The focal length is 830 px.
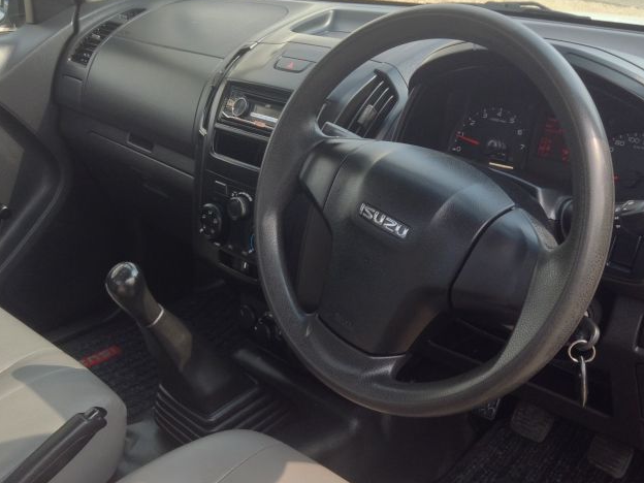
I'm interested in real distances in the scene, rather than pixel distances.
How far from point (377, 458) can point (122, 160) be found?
1.11 m

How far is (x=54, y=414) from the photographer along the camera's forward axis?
4.82ft

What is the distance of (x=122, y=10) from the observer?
8.56 feet

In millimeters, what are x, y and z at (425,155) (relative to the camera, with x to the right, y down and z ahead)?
(157, -130, 1255)

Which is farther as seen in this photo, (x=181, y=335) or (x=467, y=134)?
(x=181, y=335)

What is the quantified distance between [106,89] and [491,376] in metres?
1.69

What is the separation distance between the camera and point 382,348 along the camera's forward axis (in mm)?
1210

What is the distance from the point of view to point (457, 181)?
1190 mm

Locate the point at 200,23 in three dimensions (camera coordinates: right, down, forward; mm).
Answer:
(-347, -625, 2357)

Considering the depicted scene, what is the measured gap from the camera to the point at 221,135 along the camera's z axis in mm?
1934

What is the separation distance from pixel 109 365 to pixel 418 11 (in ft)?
6.09

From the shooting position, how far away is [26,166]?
2520 mm

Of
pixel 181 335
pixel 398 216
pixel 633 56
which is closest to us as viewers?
pixel 398 216

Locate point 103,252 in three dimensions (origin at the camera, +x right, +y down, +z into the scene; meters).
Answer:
(-0.74, 0.04, 2.78)

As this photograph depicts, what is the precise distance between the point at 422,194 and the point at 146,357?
1.73m

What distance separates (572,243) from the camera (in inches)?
39.0

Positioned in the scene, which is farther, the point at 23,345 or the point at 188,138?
the point at 188,138

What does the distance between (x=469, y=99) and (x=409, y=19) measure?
49cm

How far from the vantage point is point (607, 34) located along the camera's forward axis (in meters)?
1.64

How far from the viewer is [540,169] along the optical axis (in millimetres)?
1527

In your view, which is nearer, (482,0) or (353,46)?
(353,46)

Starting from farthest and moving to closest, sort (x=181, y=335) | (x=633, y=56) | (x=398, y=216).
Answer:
(x=181, y=335) > (x=633, y=56) > (x=398, y=216)

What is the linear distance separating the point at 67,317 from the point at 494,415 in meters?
1.42
